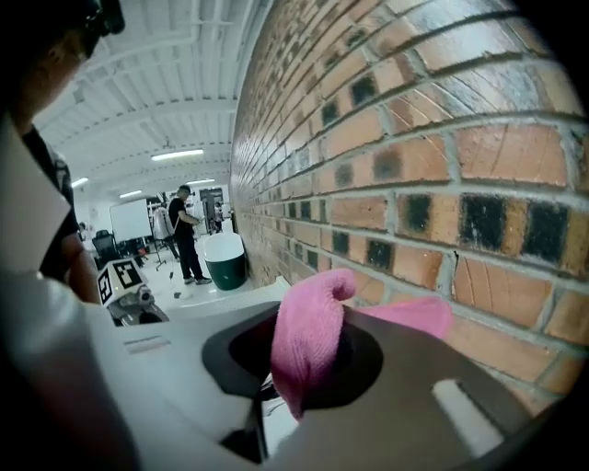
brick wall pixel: <414, 183>
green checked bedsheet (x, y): Green checked bedsheet not visible.
